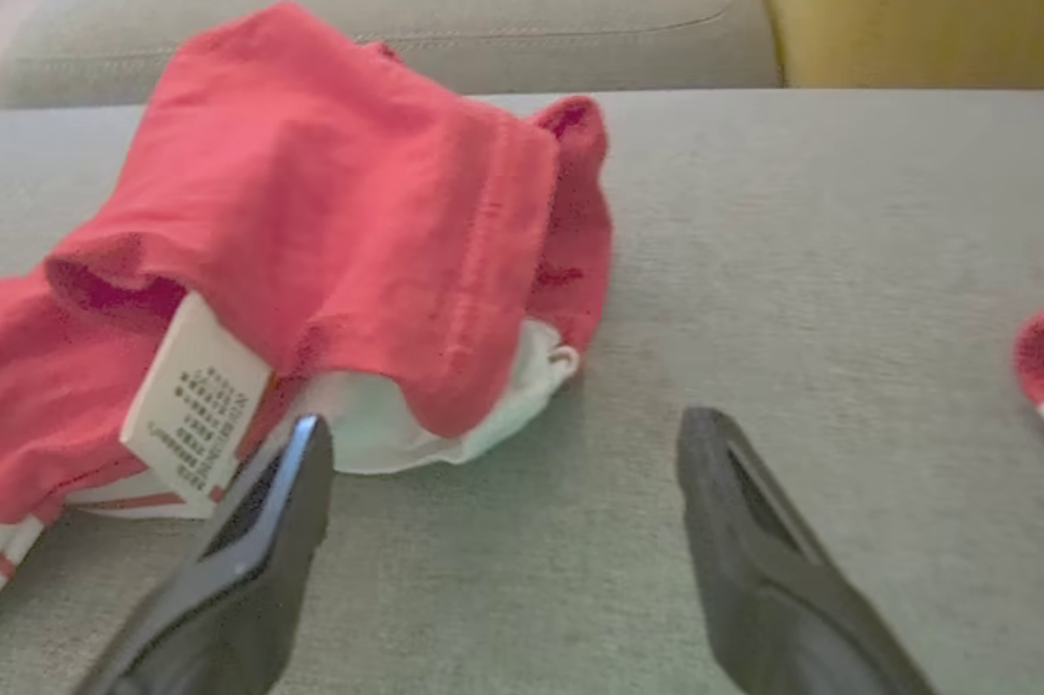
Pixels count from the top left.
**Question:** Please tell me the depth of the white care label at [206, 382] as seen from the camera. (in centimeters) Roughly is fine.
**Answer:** 16cm

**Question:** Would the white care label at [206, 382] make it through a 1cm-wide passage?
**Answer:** no

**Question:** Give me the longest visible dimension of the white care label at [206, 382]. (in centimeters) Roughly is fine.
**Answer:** 3cm

